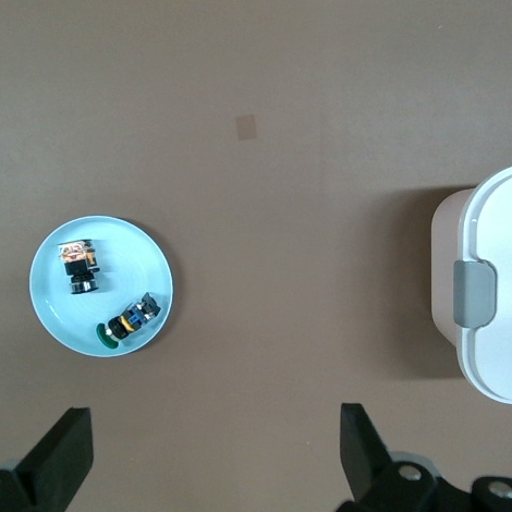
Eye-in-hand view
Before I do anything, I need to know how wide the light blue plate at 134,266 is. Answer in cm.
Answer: 18.6 centimetres.
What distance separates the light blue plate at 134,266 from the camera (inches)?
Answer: 21.8 inches.
